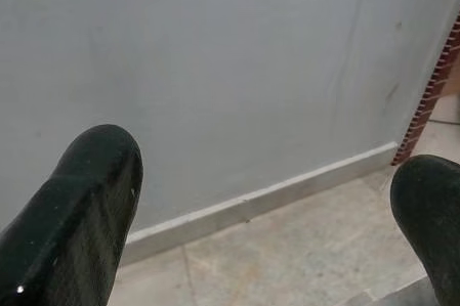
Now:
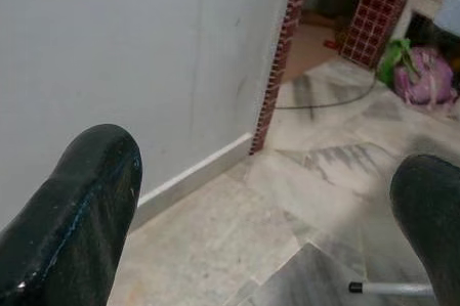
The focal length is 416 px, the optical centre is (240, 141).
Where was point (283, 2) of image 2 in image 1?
[455, 6]
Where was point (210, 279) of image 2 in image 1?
[323, 280]
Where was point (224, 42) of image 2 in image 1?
[380, 44]
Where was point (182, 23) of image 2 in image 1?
[338, 21]
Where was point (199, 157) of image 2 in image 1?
[336, 157]
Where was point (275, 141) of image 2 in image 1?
hidden
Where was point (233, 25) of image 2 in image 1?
[392, 27]
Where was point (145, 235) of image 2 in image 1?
[270, 221]
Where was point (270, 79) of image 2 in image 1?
[428, 88]
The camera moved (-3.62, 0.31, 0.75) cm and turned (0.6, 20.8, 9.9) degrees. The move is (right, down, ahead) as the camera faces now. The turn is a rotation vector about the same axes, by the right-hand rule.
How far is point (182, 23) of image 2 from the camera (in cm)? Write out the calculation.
In image 1: (338, 21)
Lens distortion: small
With the camera's turn undone = (338, 21) rotated by (-0.6, -20.8, -9.9) degrees = (164, 25)
Disparity in x = 164 - 182 = -18 px
Pixels from centre = 164 - 240 = -76 px
Depth = (focal length * move right - pixels from centre * move ahead) / disparity = (416 * (-3.62) - (-76) * 0.75) / (-18) = (-1505.92 - (-57)) / (-18) = -1448.92 / (-18) = 80.5 cm
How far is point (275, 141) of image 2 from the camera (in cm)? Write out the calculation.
In image 1: hidden, so can't triangulate
Depth ~ 136.6 cm
